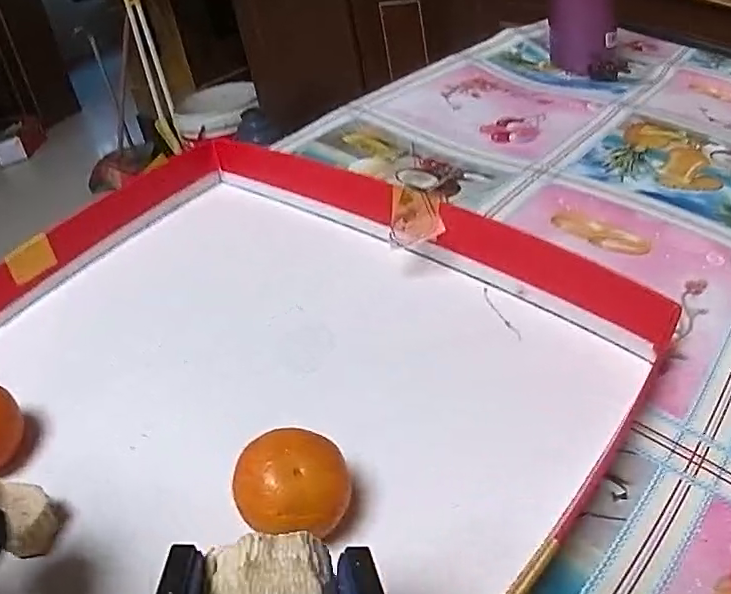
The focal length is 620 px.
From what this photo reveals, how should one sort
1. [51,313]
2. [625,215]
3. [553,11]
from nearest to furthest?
[51,313] → [625,215] → [553,11]

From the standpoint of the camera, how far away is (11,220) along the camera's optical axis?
2.227 meters

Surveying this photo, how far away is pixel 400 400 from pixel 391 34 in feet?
4.636

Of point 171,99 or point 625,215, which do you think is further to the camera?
point 171,99

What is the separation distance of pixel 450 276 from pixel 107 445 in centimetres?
15.4

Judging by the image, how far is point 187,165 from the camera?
1.072 ft

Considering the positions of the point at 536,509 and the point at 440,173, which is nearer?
the point at 536,509

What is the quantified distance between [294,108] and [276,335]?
1582mm

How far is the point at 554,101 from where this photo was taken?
0.440 metres

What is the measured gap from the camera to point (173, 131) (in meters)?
2.060

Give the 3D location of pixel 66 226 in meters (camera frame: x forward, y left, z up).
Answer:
(0.281, 0.146, 0.039)

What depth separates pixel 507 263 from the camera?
248 mm

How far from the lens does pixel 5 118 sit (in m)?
3.341

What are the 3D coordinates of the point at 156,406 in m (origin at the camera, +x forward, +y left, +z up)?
(0.213, 0.076, -0.039)

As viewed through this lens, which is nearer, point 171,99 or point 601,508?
point 601,508

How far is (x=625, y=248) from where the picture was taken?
0.281 meters

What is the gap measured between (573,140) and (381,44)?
120.0cm

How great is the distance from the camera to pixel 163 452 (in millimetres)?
196

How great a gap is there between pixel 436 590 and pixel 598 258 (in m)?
0.181

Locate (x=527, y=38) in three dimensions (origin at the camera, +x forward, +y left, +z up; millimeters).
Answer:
(552, -163, 254)

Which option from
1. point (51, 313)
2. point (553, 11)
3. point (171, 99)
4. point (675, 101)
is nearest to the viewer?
point (51, 313)

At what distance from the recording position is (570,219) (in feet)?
0.999

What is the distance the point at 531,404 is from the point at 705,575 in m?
0.083
